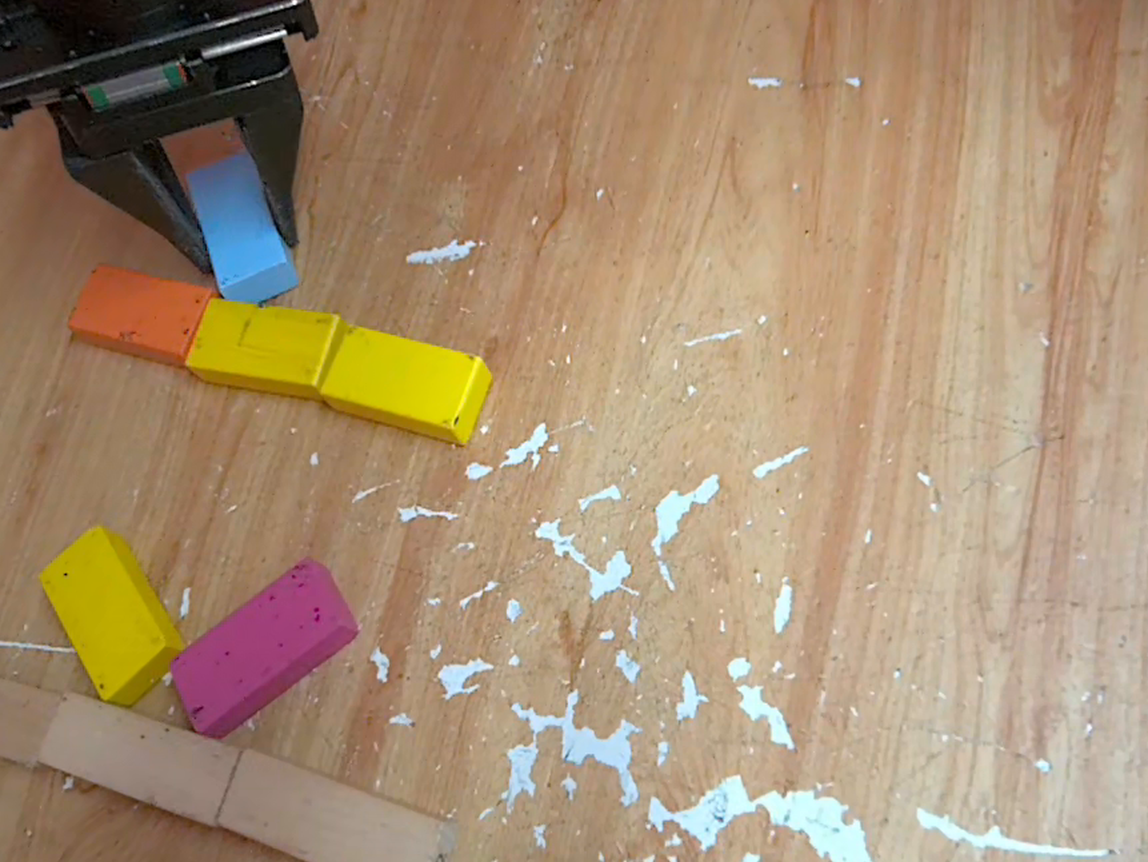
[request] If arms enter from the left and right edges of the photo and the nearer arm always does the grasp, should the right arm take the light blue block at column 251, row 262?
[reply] no
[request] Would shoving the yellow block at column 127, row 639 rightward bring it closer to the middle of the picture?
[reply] yes
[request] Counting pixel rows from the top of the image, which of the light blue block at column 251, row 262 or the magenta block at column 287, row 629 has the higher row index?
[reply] the magenta block
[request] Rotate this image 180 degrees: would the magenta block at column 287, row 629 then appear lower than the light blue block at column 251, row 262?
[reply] no
